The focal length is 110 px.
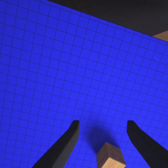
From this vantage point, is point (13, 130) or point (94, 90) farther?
point (13, 130)

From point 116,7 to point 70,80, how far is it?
0.444 metres

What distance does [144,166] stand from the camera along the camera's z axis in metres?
0.338

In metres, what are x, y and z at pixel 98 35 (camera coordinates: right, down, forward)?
(0.036, -0.116, 0.263)

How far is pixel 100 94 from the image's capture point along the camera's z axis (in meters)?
0.294

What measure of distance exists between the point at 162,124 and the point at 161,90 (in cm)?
10.5

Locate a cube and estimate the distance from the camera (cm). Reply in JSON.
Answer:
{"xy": [110, 157], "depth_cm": 27.1}

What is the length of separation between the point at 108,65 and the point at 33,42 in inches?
7.30

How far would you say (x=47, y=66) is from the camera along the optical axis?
28.3 centimetres

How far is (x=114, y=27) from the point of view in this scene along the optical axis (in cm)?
25.8

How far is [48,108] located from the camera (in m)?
0.307

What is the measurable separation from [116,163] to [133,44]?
302 millimetres

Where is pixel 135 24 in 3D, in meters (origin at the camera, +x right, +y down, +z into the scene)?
(0.292, -0.337, 0.602)

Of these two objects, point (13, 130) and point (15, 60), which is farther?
point (13, 130)

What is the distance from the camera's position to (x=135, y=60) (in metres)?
0.271

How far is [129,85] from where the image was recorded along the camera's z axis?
0.936ft

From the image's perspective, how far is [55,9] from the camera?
0.256 meters
